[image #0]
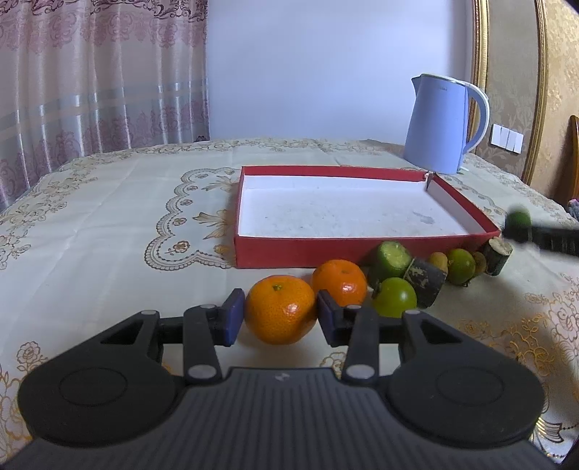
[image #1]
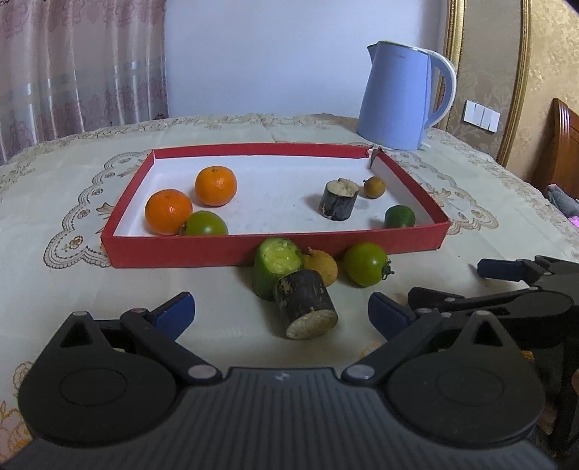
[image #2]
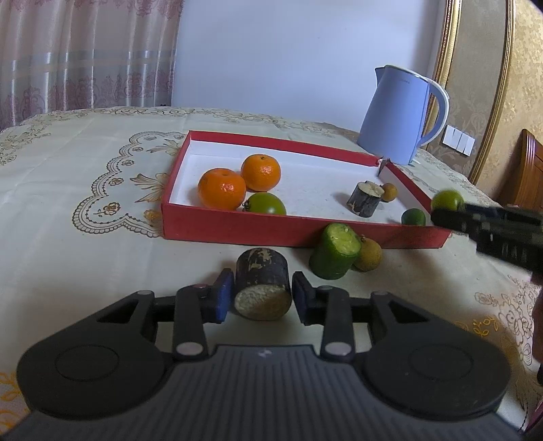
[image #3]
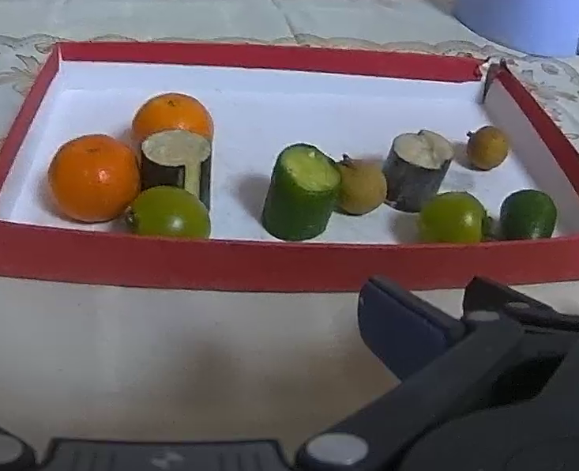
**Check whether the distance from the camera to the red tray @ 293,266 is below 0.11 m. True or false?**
False

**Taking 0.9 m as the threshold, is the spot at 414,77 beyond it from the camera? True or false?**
False

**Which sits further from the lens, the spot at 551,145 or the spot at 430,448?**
spot at 551,145

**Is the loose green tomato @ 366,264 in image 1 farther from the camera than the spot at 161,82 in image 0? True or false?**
False

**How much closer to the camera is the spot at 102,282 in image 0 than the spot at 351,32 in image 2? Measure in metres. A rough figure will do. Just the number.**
0.64

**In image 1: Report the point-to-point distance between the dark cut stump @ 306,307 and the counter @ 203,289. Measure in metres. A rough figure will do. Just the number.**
0.08

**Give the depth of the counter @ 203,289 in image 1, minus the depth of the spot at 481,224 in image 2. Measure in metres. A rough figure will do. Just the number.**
0.07

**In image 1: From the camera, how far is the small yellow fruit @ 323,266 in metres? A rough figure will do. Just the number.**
0.19

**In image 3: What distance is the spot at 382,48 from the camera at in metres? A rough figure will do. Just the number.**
0.49

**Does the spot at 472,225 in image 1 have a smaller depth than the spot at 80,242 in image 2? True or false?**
False

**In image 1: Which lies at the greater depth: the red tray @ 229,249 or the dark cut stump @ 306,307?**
red tray

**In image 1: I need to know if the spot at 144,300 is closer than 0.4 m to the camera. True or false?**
True

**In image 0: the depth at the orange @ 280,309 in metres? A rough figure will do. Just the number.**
0.13

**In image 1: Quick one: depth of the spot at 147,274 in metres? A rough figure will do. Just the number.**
0.19

